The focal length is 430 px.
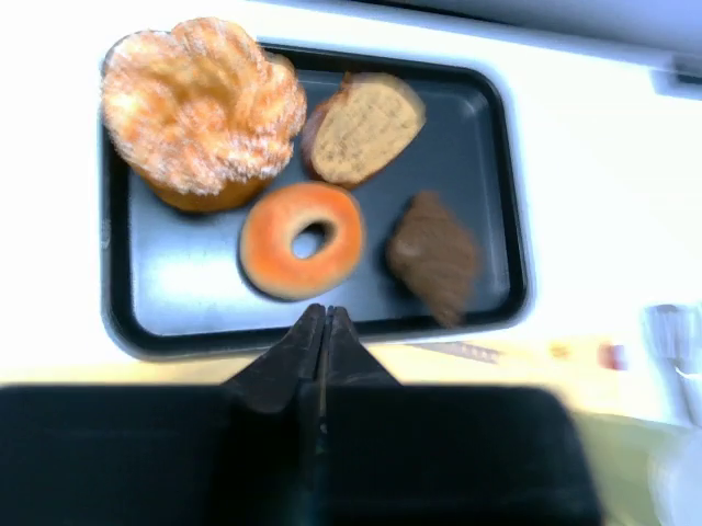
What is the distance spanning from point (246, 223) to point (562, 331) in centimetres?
31.1

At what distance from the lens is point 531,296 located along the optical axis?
37.7cm

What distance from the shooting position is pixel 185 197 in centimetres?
28.4

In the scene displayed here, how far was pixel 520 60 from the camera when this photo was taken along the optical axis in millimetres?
444

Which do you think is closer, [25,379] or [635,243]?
[25,379]

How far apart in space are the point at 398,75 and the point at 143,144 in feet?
0.779

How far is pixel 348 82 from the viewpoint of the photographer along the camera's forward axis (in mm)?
365

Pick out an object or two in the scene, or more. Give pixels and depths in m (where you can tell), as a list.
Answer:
- ring donut (302,239)
- bread (364,126): 0.350 m
- dark brown muffin (433,258): 0.319 m
- large sugared pastry (203,110): 0.275 m
- black tray (121,318): 0.290 m

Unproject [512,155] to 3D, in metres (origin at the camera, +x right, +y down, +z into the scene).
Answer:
(0.156, -0.103, 0.394)

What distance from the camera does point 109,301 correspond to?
28.3cm

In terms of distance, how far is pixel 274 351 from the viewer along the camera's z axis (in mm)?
100

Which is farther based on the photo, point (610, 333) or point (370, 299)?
point (610, 333)

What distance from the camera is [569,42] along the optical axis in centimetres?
47.2

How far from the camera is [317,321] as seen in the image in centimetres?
12.3

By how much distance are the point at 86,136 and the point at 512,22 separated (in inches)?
17.24

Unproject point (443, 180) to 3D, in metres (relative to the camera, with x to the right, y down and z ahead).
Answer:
(0.093, -0.080, 0.394)

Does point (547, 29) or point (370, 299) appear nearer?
point (370, 299)
